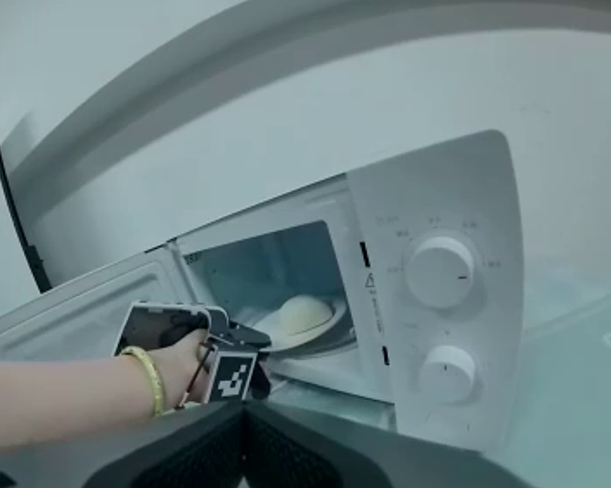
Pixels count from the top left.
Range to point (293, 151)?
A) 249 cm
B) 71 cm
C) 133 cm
B) 71 cm
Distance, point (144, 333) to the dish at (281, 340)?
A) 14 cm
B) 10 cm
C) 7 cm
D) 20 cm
D) 20 cm
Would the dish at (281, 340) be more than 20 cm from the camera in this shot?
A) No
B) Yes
B) Yes
